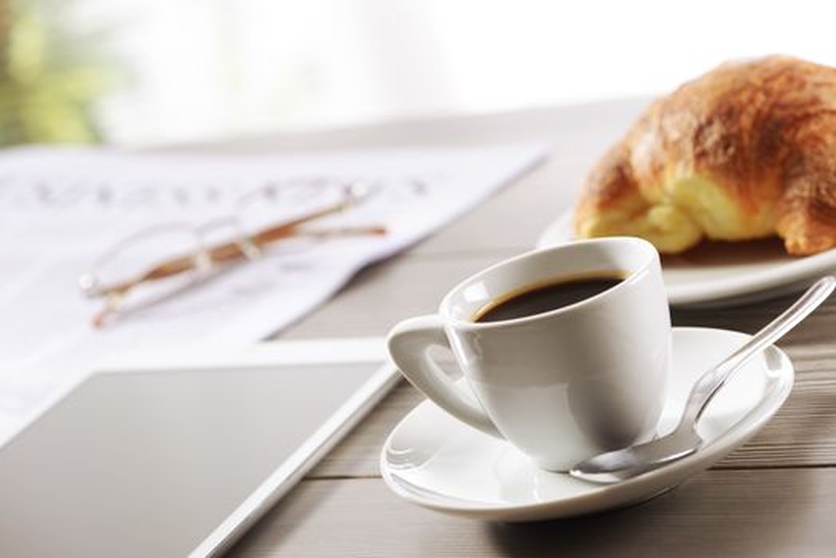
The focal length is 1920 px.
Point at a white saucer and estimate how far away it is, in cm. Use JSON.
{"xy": [543, 495], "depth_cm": 53.5}
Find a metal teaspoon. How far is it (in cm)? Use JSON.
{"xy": [697, 400], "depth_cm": 54.9}
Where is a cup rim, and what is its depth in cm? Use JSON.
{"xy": [557, 310], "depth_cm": 53.4}
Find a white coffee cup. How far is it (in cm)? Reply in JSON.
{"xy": [551, 353], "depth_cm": 52.7}
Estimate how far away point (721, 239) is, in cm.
71.7
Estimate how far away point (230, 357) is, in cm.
74.9
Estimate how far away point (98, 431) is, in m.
0.692
